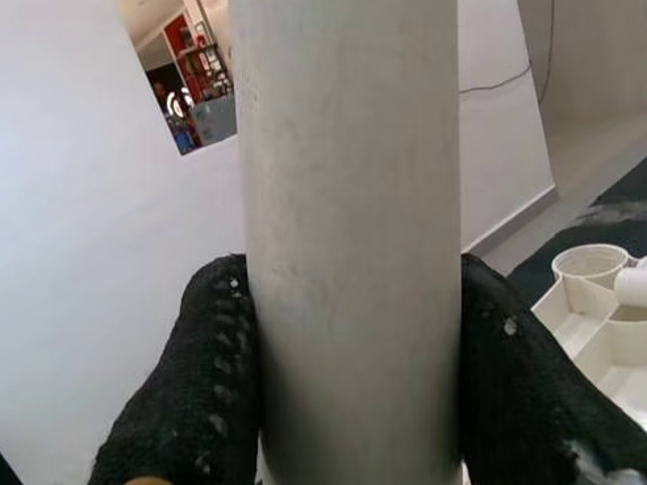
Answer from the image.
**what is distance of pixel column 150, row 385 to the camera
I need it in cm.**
Roughly 6.4 cm.

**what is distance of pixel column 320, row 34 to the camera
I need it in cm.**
Roughly 6.5 cm.

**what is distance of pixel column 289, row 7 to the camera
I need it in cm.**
Roughly 6.5 cm.

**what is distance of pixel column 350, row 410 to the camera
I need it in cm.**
Roughly 7.2 cm.

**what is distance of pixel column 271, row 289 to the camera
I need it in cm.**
Roughly 7.4 cm.

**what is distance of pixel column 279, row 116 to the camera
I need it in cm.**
Roughly 6.8 cm.

